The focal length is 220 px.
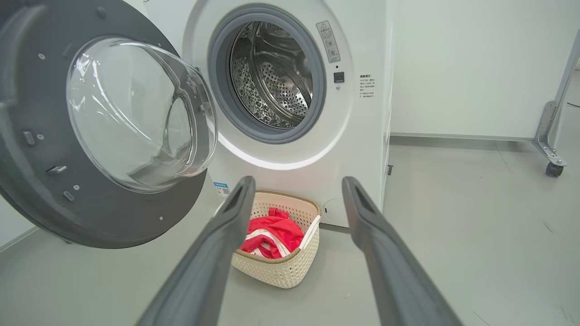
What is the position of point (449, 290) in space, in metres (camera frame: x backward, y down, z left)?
(-0.455, 0.278, -0.349)

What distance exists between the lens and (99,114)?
0.926 feet

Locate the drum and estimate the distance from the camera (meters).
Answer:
(272, 76), 0.818 meters

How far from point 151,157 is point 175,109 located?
0.308 ft

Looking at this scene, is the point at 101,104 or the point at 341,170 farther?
the point at 341,170

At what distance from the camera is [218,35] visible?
50.0 centimetres

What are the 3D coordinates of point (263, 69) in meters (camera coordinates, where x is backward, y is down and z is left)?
(-0.818, -0.339, 0.084)

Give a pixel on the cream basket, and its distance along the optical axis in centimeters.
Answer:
(281,271), 46.6 centimeters

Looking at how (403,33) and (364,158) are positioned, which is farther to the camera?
(403,33)

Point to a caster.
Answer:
[554, 170]

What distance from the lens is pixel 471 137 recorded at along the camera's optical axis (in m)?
0.874

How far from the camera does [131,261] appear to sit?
685 millimetres

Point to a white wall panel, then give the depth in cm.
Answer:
(475, 68), 73.7 cm

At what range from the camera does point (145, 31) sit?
384 millimetres

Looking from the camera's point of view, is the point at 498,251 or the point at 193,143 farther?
the point at 498,251

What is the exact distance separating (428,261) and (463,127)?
0.623m

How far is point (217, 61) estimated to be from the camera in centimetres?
53.6

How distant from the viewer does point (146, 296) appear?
566 millimetres

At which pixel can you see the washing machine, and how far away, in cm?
(357, 136), 46.4 cm

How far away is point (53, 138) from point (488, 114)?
1.170 m

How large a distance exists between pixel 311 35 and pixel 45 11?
0.379 metres

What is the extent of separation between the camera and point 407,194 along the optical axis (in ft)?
2.408
